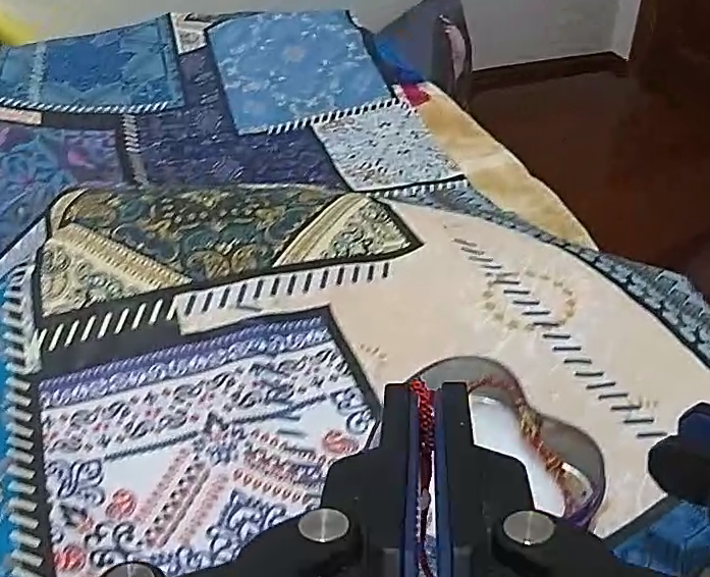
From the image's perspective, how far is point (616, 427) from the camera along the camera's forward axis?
0.270m

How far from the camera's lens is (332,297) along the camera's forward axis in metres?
0.361

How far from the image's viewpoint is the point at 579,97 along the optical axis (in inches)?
77.40

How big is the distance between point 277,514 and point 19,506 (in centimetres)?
11.8

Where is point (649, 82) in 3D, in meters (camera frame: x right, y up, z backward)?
(1.037, 0.730, -1.963)

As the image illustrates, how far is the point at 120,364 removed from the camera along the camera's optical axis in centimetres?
31.3

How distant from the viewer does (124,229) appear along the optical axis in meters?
0.372

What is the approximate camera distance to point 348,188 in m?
0.615

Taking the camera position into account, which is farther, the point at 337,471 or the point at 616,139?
the point at 616,139

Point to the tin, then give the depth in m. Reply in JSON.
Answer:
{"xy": [587, 456], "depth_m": 0.231}

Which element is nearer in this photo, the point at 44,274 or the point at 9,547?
the point at 9,547

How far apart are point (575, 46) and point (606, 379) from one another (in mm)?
2045

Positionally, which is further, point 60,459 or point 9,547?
point 60,459

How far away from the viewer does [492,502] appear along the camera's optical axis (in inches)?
3.55

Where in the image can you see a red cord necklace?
(424, 440)

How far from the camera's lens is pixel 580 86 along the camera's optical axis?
6.662 feet

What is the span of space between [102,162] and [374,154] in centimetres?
28.7

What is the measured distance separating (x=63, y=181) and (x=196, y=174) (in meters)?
0.134

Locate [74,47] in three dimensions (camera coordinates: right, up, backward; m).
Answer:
(-0.387, 0.314, -0.742)
